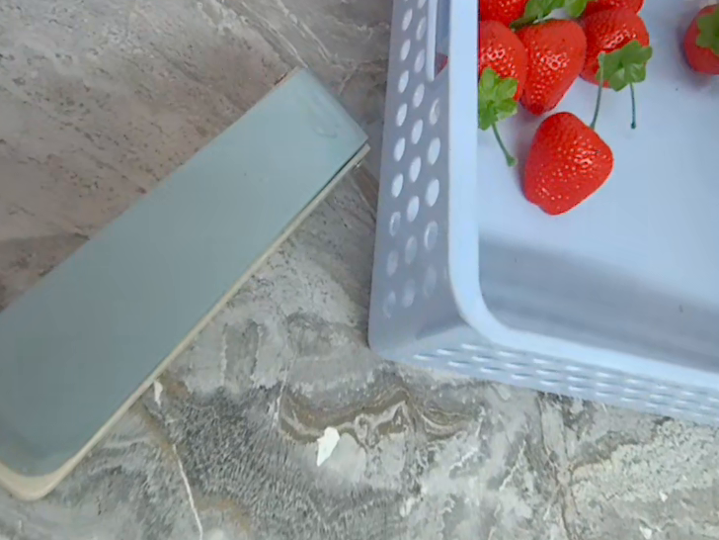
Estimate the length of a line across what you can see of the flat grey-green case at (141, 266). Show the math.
Actual size: about 3.3 cm
Endpoints: (102, 228), (203, 325)
Size in pixels = sqrt((203 - 102)^2 + (325 - 228)^2) = 140 px
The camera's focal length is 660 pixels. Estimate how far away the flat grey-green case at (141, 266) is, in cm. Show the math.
Distance from the camera = focal length * actual size / size in pixels = 660 * 3.3 / 140 = 15.6 cm
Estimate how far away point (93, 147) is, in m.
0.229
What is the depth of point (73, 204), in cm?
22.1
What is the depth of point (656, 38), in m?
0.398
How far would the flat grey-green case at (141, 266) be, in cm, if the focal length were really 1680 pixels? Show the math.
Distance from the camera = focal length * actual size / size in pixels = 1680 * 3.3 / 140 = 39.6 cm
